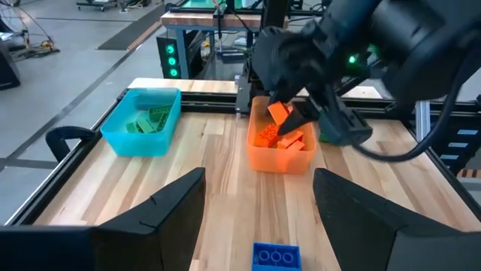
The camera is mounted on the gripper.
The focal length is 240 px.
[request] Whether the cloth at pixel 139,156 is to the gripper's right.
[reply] I can't find the cloth in this picture.
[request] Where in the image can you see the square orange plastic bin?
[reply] 279,156
